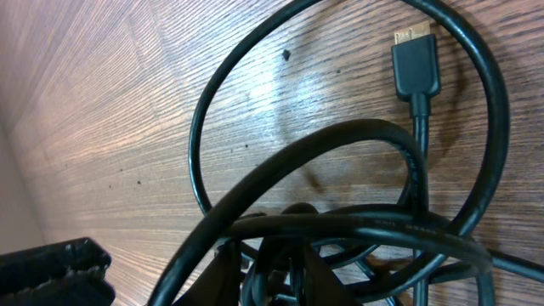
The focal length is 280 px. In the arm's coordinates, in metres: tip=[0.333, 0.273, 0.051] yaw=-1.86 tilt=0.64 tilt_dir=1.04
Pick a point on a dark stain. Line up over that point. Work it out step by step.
Dark stain: pixel (286, 54)
Going straight down, the gripper lands at: (268, 253)
Gap right in the image ≈ -0.034 m, after correcting for the viewing angle (in raw pixels, the point is right of the landing spot)
Gap up in the image ≈ 0.068 m
Image right, in the arm's axes = (cos(yaw), sin(yaw)) = (cos(-1.86), sin(-1.86)) = (-0.285, -0.958)
Image up, in the arm's axes = (-sin(yaw), cos(yaw)) = (0.958, -0.285)
Move = gap right · image right + gap up · image up = -0.034 · (-0.285, -0.958) + 0.068 · (0.958, -0.285) = (0.075, 0.013) m
Goal = tip + move = (0.333, 0.273) + (0.075, 0.013) = (0.408, 0.286) m
Distance to move = √(0.075² + 0.013²) = 0.076 m
Lined up before moving (within 0.02 m)? 0.076 ≥ 0.02, so no
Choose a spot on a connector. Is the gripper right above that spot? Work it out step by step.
Connector: pixel (414, 48)
Going straight down, the gripper lands at: (268, 253)
Gap right in the image ≈ 0.026 m
Gap up in the image ≈ 0.069 m
Image right, in the arm's axes = (cos(yaw), sin(yaw)) = (cos(-1.86), sin(-1.86)) = (-0.285, -0.958)
Image up, in the arm's axes = (-sin(yaw), cos(yaw)) = (0.958, -0.285)
Move = gap right · image right + gap up · image up = 0.026 · (-0.285, -0.958) + 0.069 · (0.958, -0.285) = (0.059, -0.045) m
Goal = tip + move = (0.333, 0.273) + (0.059, -0.045) = (0.392, 0.228) m
Distance to move = √(0.059² + (-0.045)²) = 0.074 m
Lined up (within 0.02 m)? 0.074 ≥ 0.02, so no
